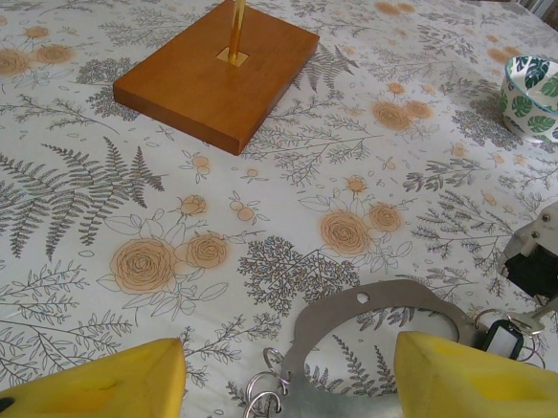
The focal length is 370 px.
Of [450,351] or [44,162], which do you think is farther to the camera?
[44,162]

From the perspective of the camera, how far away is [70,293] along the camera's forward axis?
220mm

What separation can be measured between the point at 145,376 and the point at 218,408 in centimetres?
14.8

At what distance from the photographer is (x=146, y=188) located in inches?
10.89

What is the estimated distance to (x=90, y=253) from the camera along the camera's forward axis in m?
0.237

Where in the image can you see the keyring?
[375, 302]

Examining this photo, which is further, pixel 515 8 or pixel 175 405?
pixel 515 8

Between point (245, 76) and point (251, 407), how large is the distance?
0.928 ft

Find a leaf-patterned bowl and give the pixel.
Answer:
(543, 97)

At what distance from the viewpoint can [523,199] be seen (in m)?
0.357

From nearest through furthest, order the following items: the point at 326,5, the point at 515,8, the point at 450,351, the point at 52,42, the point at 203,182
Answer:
the point at 450,351 < the point at 203,182 < the point at 52,42 < the point at 326,5 < the point at 515,8

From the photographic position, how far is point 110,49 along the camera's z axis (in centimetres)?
36.8

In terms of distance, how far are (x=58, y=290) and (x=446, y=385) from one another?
0.223 meters

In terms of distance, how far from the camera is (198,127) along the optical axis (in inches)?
12.20

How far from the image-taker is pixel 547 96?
0.442m

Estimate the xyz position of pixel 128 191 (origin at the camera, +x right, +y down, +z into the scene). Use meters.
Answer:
(-0.109, -0.012, 0.271)

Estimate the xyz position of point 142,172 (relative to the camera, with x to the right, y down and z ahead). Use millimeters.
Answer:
(-104, -28, 284)

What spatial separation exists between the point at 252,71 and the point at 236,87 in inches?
1.26

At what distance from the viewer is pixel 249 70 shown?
14.30 inches
